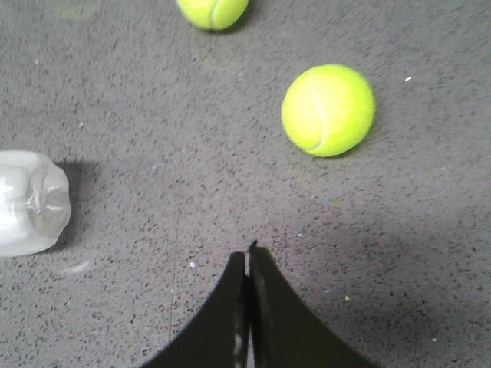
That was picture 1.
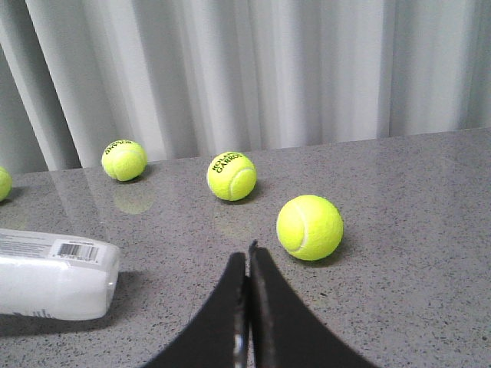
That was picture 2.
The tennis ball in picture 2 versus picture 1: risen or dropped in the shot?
dropped
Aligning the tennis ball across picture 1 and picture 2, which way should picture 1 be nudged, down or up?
down
